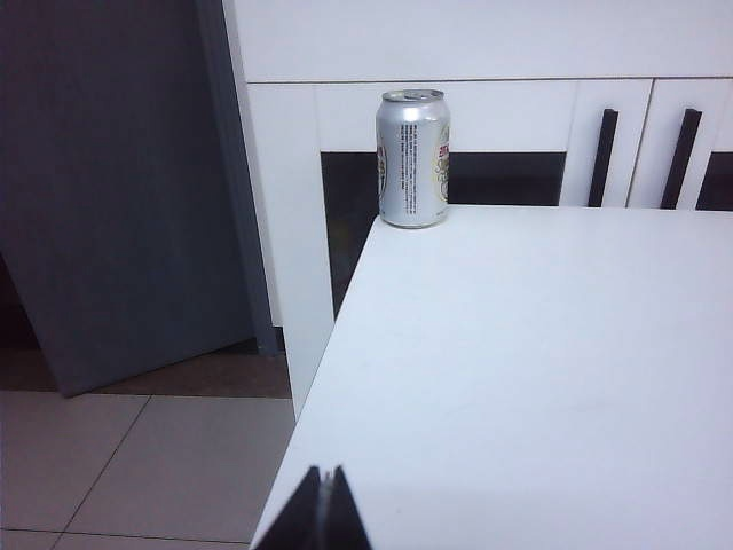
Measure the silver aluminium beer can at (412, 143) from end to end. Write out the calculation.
Actual size: about 11.9 cm
Endpoints: (412, 89), (412, 227)
Size in pixels = 227 - 89 = 138 px
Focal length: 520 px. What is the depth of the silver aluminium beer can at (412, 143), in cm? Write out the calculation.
Depth = focal length * actual size / size in pixels = 520 * 11.9 / 138 = 44.8 cm
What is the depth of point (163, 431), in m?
1.36
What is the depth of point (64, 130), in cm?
115.9
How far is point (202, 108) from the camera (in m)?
1.27
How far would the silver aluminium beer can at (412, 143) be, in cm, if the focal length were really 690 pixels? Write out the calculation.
Depth = focal length * actual size / size in pixels = 690 * 11.9 / 138 = 59.5 cm
